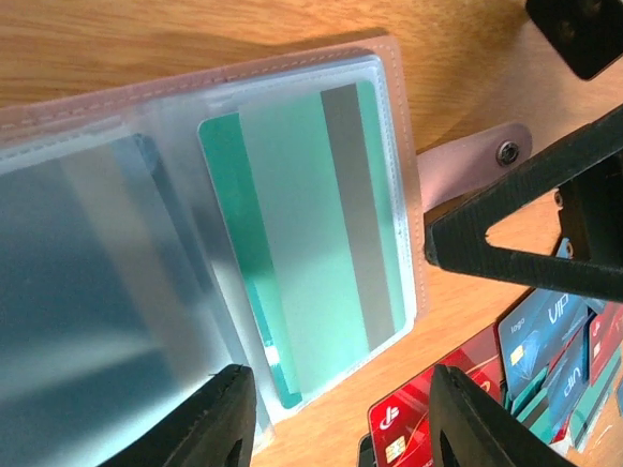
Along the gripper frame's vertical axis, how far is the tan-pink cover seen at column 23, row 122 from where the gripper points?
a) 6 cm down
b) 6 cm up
b

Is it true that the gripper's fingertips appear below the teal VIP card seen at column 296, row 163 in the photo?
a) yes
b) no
a

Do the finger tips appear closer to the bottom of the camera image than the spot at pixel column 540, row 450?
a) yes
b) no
b

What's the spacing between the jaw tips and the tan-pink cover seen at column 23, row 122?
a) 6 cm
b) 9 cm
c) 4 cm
b

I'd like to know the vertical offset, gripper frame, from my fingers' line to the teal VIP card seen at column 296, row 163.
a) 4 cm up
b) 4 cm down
a

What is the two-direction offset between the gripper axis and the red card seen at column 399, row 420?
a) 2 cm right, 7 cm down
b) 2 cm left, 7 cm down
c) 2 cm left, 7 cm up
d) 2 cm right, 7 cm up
a

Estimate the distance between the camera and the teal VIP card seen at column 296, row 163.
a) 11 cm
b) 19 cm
a

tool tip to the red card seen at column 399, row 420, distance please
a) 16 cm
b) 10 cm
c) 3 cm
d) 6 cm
b

